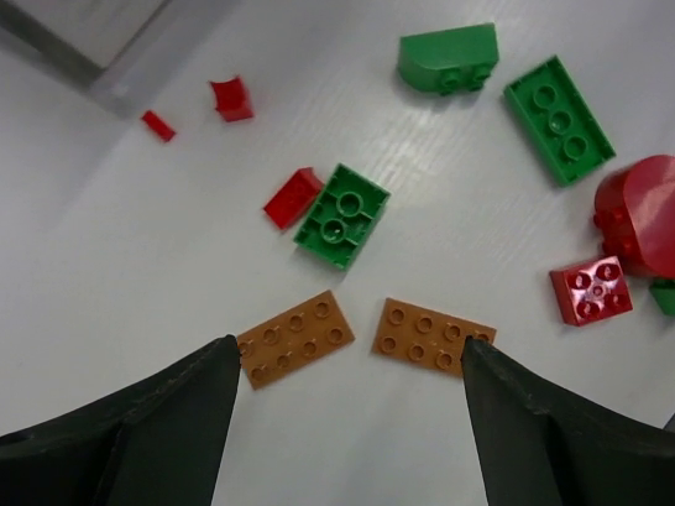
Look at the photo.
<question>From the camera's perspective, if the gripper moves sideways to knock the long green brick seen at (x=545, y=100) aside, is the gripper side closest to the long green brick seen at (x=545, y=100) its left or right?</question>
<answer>right</answer>
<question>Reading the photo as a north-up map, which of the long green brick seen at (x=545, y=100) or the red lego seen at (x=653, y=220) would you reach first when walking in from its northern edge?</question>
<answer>the long green brick</answer>
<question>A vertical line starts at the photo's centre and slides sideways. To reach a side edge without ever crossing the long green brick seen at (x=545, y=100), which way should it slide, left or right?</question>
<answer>left</answer>
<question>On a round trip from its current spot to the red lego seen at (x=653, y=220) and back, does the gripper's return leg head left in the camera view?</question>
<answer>yes</answer>
